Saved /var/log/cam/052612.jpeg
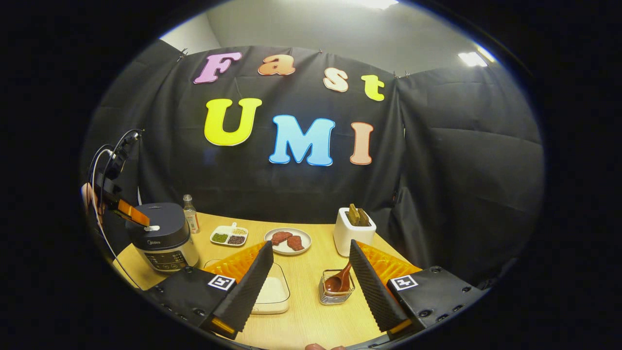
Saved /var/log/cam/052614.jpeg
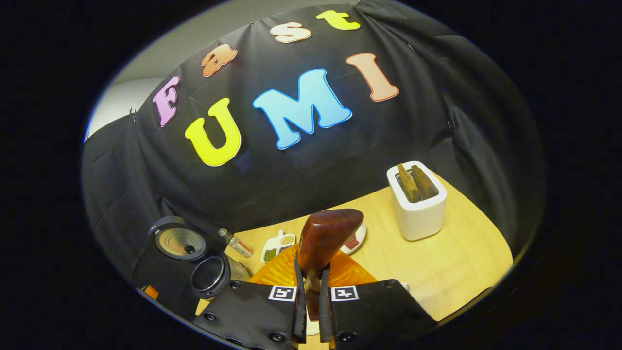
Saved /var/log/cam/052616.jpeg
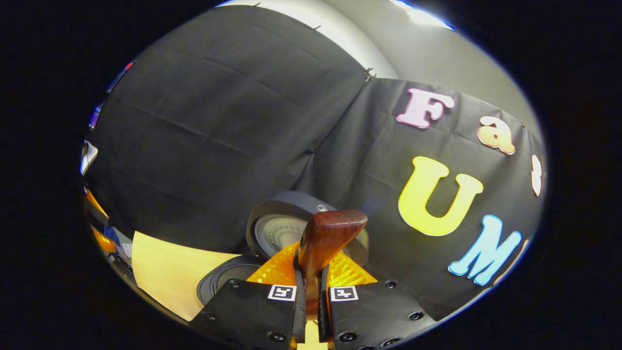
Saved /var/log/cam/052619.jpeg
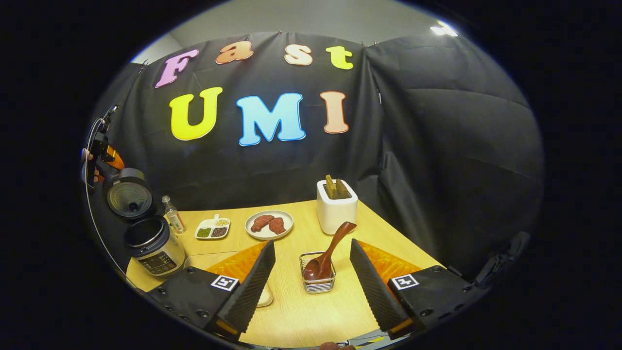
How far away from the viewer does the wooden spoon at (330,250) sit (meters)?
0.317
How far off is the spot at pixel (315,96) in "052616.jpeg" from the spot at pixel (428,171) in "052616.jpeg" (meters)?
0.871
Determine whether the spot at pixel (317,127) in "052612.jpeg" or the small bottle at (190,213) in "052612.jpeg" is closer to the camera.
small bottle at (190,213) in "052612.jpeg"
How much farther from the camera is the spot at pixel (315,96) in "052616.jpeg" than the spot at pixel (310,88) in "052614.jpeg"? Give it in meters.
0.381
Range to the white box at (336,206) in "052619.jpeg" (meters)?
0.482
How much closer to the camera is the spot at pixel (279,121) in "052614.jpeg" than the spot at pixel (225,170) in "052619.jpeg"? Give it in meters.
0.117
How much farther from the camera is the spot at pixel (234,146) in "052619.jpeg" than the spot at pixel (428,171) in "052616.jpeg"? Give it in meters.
0.212
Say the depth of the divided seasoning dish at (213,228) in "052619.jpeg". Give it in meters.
0.529
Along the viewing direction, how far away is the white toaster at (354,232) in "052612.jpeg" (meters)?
0.493
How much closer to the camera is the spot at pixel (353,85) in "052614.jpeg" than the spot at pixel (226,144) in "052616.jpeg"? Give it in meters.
0.191
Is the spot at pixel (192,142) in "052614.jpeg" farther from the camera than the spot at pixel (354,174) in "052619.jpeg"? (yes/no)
No
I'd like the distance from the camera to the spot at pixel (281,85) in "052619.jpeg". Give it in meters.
0.707
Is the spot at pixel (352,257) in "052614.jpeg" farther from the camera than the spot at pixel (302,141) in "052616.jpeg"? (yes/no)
No
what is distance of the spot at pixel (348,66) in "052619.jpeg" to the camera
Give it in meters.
0.823
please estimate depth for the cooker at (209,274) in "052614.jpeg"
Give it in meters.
0.331
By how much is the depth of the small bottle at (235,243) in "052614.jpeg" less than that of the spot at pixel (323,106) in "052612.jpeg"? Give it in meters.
0.301
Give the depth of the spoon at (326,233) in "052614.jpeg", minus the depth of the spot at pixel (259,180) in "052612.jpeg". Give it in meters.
-0.730
